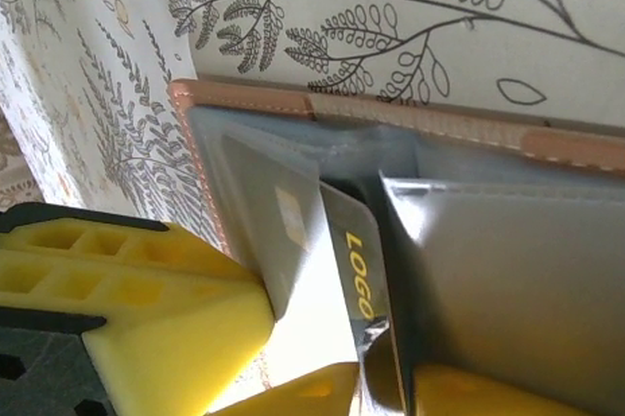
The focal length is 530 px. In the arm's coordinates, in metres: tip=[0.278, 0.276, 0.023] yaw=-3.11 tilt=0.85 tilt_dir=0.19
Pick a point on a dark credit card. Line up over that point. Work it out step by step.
Dark credit card: at (356, 280)
Where the gripper would land: (391, 380)
Offset right in the picture ≈ -0.009 m
Offset up in the picture ≈ 0.016 m
Picture right, in the arm's axes = (cos(yaw), sin(yaw)) = (cos(-3.11), sin(-3.11)) = (-1.000, -0.032)
Picture up, in the arm's axes = (-sin(yaw), cos(yaw)) = (0.032, -1.000)
Move = offset right * picture right + offset up * picture up = -0.009 * (-1.000, -0.032) + 0.016 * (0.032, -1.000) = (0.010, -0.016) m
Goal = tip + move = (0.278, 0.276) + (0.010, -0.016) = (0.288, 0.260) m
Length of the move = sqrt(0.010^2 + (-0.016)^2) = 0.019 m
Lined up before moving (within 0.02 m)? 0.019 < 0.02, so yes
